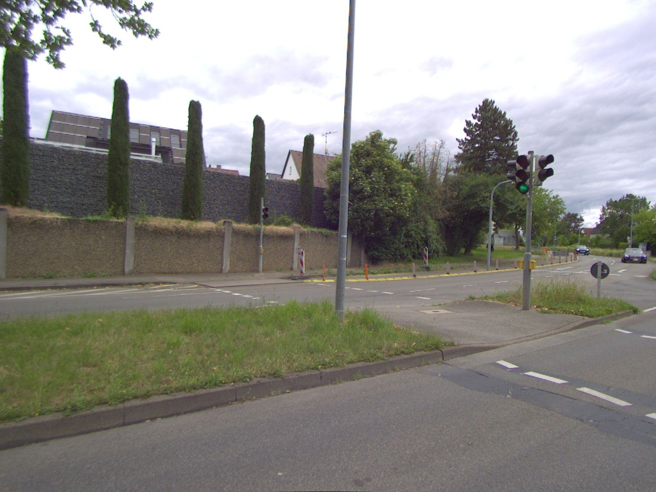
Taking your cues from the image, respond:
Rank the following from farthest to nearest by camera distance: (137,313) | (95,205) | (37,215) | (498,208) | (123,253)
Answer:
(498,208), (95,205), (123,253), (37,215), (137,313)

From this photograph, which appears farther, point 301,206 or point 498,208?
point 498,208

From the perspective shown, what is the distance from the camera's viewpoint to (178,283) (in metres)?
14.6

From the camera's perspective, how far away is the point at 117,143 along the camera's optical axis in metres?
17.2

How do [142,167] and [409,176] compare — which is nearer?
[142,167]

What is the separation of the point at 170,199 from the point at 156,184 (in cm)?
96

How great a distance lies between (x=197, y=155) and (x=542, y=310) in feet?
53.6

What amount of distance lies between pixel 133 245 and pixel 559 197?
69932mm

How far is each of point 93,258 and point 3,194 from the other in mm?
3913

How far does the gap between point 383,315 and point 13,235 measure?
45.1 ft

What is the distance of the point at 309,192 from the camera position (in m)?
23.8

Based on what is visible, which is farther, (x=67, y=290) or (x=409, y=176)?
(x=409, y=176)

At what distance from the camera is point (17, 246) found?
14032 millimetres

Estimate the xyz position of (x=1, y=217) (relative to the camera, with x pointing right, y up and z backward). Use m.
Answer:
(-11.09, 0.91, -13.71)

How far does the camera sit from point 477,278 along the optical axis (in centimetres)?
1789

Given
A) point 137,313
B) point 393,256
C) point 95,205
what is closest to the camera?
point 137,313

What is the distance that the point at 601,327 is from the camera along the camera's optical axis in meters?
7.69

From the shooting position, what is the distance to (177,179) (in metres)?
20.4

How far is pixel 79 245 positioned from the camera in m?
15.2

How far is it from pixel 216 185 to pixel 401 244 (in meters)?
12.9

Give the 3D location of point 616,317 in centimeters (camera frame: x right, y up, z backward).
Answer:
(640, -153, -897)

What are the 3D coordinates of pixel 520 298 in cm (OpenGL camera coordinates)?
(438, -116, -920)

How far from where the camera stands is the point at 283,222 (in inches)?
938
